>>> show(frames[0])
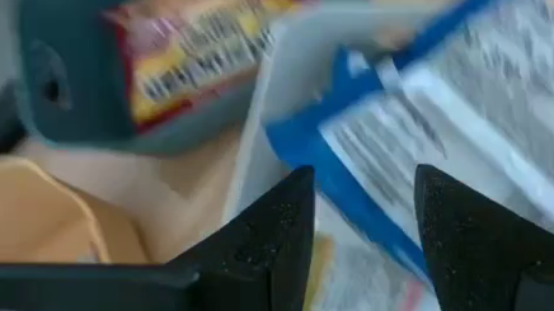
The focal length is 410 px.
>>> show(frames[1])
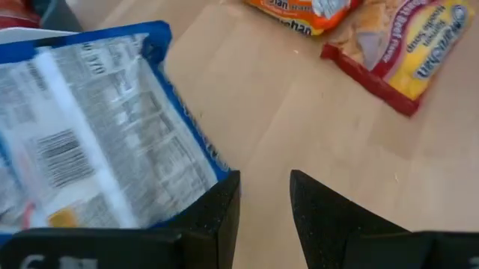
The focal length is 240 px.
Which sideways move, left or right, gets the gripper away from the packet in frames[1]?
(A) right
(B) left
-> B
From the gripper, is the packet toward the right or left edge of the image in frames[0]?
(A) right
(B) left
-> B
